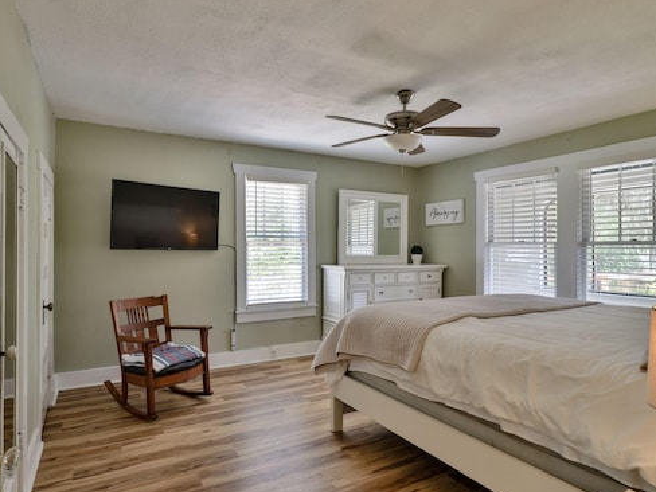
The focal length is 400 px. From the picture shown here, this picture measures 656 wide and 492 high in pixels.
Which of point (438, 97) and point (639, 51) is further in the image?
point (438, 97)

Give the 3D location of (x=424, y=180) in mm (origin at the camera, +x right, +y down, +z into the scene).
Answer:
(1317, -912, 5821)

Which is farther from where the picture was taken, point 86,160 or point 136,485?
point 86,160

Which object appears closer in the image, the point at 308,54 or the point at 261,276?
the point at 308,54

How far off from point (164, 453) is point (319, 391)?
1.54 meters

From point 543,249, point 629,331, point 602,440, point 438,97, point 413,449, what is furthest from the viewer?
point 543,249

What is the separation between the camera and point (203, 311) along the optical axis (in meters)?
4.21

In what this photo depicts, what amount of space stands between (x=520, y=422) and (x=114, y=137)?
12.8 feet

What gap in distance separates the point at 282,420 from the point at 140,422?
3.50 ft

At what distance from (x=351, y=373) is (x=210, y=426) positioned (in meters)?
1.12

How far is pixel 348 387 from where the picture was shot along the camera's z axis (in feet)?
9.18

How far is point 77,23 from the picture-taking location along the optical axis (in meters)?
2.01

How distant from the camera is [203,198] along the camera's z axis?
13.5ft

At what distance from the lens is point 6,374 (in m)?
1.55

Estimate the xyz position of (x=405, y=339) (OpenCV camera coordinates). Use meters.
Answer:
(0.44, 0.54, 2.39)

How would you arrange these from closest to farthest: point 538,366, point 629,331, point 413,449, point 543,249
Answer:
point 538,366 < point 629,331 < point 413,449 < point 543,249

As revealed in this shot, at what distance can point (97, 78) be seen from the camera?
8.76 feet

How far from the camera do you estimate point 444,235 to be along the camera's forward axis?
5.53 meters

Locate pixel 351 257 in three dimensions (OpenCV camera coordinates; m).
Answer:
(0.28, 0.15, 5.18)

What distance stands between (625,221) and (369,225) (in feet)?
8.50

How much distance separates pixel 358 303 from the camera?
189 inches

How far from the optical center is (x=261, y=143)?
14.5 ft

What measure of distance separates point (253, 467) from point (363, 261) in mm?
3225
